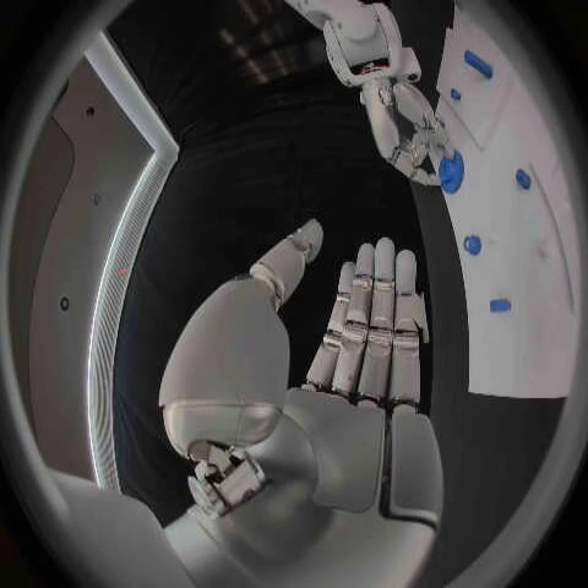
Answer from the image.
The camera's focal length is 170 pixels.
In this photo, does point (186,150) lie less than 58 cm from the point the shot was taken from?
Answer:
No.
